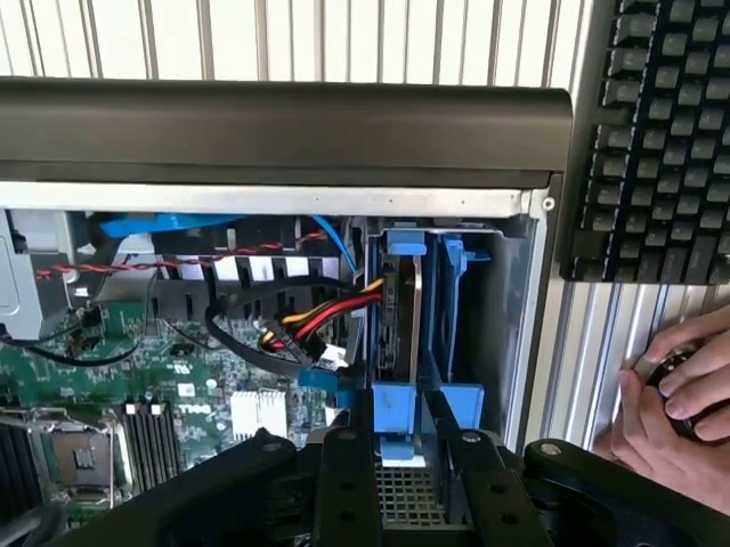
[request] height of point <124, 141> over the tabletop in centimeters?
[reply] Its height is 17.6 cm.
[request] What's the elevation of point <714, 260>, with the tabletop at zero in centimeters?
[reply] It's 3.2 cm up.
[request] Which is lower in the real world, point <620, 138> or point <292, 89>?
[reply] It's point <620, 138>.
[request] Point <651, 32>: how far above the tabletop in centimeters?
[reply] It's 3.7 cm up.
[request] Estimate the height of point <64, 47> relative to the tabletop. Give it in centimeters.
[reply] It's 0.0 cm up.
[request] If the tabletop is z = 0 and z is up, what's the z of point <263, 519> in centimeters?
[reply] Its height is 27.7 cm.
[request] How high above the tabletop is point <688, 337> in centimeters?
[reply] Its height is 1.9 cm.
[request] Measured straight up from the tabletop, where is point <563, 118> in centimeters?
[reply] Its height is 17.5 cm.
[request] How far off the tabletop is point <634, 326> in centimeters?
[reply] It's 0.0 cm up.
